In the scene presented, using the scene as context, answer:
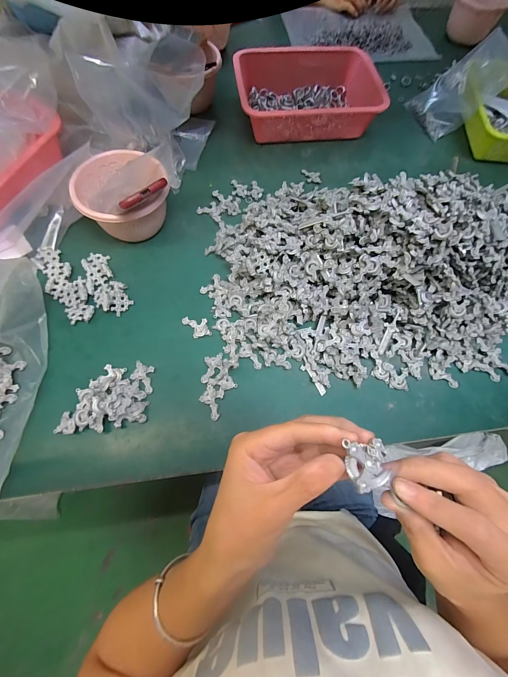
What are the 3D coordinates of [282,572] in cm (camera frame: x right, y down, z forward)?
(2.8, 22.9, 28.2)

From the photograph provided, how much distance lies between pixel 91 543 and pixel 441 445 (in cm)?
111.8

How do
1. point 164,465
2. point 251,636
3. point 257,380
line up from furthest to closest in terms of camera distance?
1. point 257,380
2. point 164,465
3. point 251,636

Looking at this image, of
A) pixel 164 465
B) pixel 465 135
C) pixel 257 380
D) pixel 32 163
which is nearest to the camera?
pixel 164 465

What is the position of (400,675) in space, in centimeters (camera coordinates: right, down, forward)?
(8.8, 20.3, 17.3)

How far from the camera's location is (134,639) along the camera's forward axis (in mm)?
250

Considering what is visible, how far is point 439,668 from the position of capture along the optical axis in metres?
0.17

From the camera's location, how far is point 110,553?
3.084ft

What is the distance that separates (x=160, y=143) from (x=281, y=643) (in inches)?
29.16

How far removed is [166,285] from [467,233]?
1.489ft

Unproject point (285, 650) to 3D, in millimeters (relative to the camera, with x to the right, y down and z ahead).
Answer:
(20, 203, 187)

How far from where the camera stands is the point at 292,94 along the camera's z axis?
68.6cm

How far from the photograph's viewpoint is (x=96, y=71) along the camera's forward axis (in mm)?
377

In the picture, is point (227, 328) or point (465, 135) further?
point (465, 135)

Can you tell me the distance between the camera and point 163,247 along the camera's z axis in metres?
0.53

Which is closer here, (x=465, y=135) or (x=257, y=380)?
(x=257, y=380)

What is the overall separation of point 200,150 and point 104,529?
1.16 m

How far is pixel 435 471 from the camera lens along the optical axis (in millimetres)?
167

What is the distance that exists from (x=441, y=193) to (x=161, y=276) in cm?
43.7

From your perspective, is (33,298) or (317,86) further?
(317,86)

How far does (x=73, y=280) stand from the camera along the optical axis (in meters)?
0.47

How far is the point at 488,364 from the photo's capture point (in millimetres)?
439

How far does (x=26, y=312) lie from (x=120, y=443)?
0.23 m
